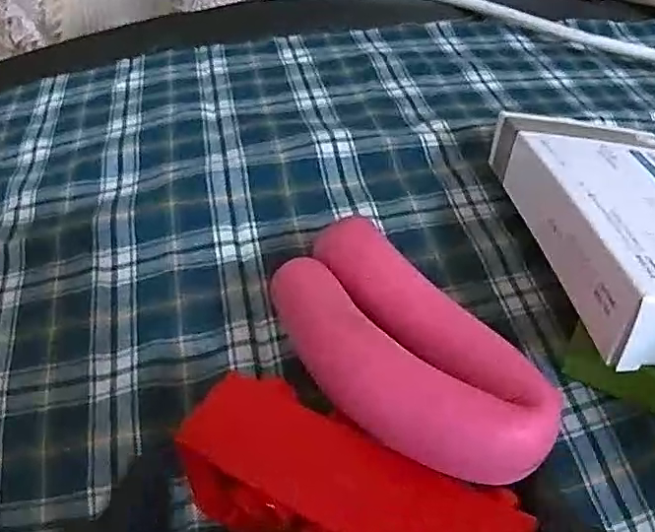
Depth to the red block at <353, 507>, please. Answer in cm. Round it. Answer: I'd say 9 centimeters.
Check which of the point at <611, 275> and the point at <313, 234> is farther from the camera. Answer: The point at <313, 234> lies farther out.
depth from camera for the point at <251, 451>
Answer in cm. Round it. Answer: 10 centimeters.
Is the gap between the camera and the point at <23, 519> smaller than 8 centimeters? Write 1 for yes and 0 for no. Answer: 0
Report the depth value at the point at <342, 122>. Answer in cm. Round it. Answer: Roughly 23 centimeters from the viewpoint.
Can you tell how far the point at <360, 295> is from the camera in cm? Round it. Answer: 13 centimeters, roughly.
The point at <293, 5> is how far from the camera in cm? Round it. Answer: Estimated at 30 centimeters.
